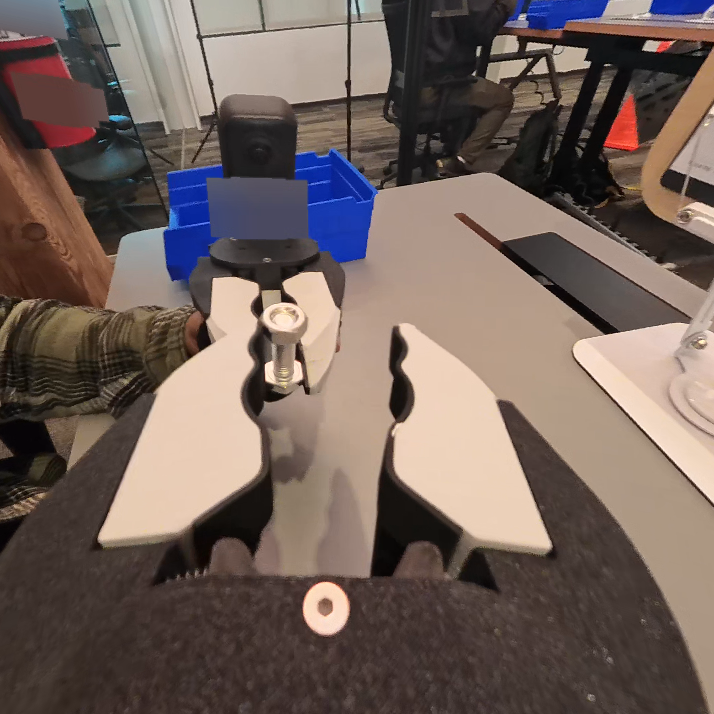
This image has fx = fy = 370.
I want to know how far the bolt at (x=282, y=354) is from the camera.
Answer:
approx. 15.0 cm
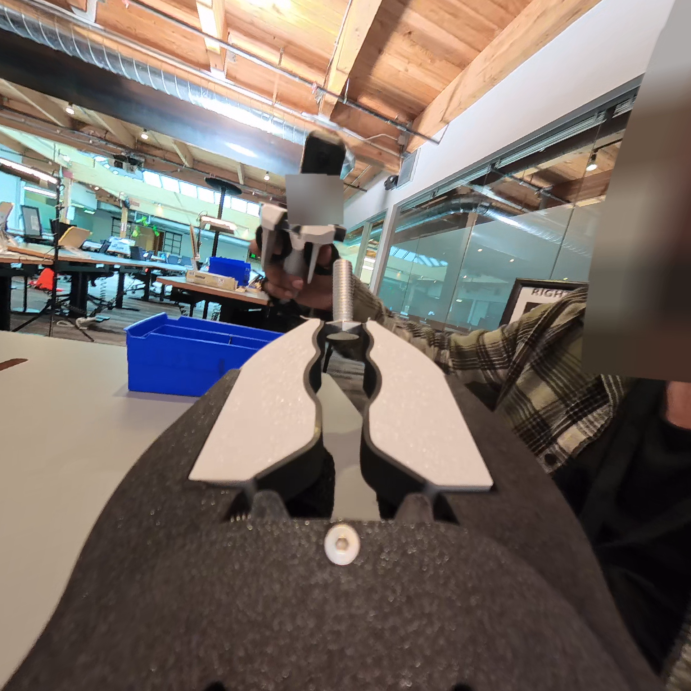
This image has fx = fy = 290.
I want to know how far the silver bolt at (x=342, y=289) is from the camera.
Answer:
approx. 13.4 cm
